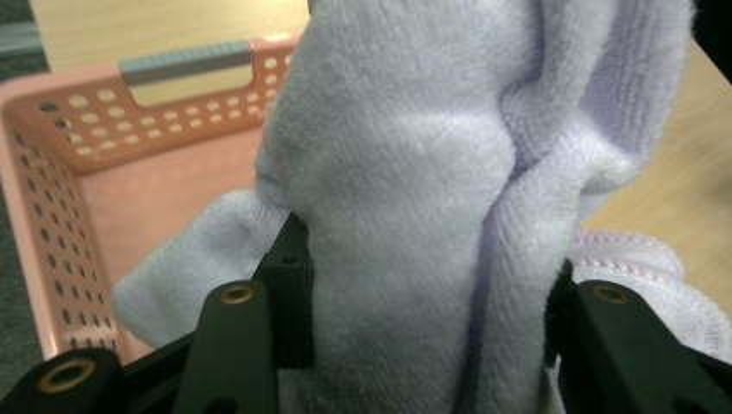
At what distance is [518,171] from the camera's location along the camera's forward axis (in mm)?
72

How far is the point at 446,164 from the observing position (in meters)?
0.066

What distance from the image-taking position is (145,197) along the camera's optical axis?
0.280m

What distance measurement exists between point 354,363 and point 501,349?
0.096 feet

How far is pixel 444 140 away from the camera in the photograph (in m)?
0.066

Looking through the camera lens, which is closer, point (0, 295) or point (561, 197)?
point (561, 197)

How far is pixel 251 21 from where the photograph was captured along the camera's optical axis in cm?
36.6

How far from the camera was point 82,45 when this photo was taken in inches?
12.34

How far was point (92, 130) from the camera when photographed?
24.7 centimetres

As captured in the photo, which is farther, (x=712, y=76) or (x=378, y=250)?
(x=712, y=76)

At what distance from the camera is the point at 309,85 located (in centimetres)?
7.2

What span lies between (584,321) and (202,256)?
0.283 feet

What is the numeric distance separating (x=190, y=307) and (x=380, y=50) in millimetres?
79

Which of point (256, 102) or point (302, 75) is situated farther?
point (256, 102)

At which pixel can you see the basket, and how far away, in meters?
[52,173], 0.233 meters

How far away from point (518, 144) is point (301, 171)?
4.4cm

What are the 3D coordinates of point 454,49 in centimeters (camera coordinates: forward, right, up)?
(6.4, 1.5, 2.7)

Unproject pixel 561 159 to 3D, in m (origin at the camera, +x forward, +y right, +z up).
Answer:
(0.069, 0.036, 0.009)
